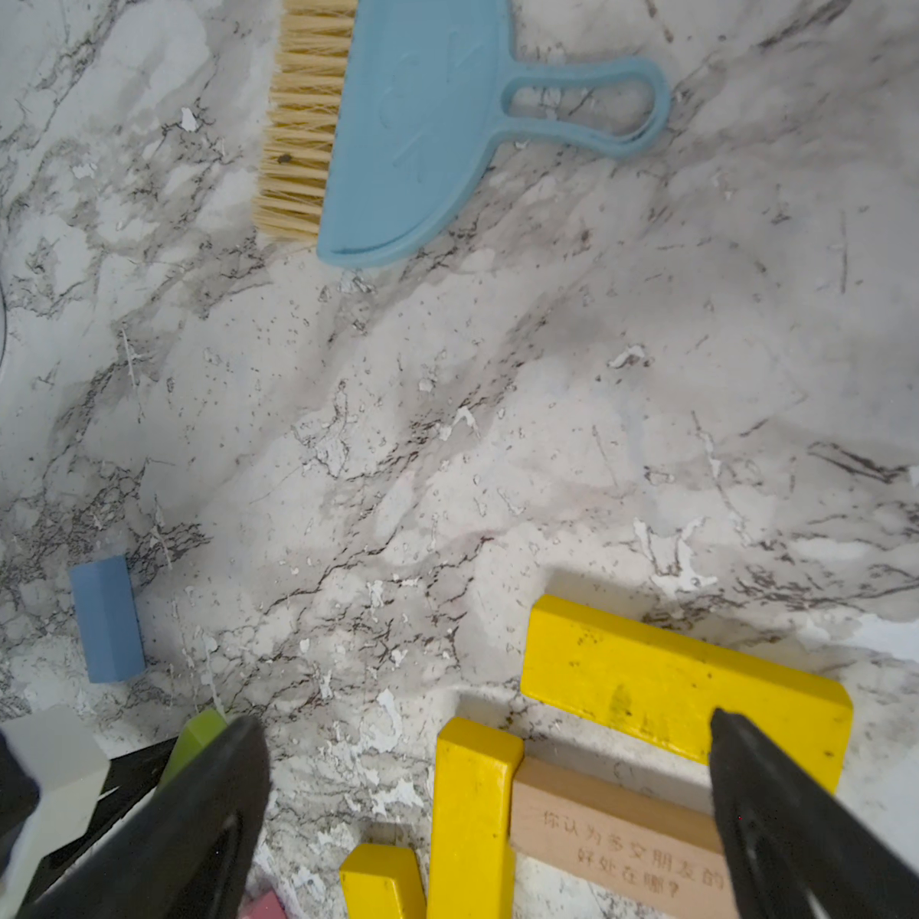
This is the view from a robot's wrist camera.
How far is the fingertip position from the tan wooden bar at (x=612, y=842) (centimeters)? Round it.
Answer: Looks like 11 cm.
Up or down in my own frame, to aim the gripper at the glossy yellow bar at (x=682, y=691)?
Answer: It's down.
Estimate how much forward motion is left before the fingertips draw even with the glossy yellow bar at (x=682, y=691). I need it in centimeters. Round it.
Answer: Approx. 5 cm.
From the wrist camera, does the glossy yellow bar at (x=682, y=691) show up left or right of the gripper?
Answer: The glossy yellow bar at (x=682, y=691)? right.
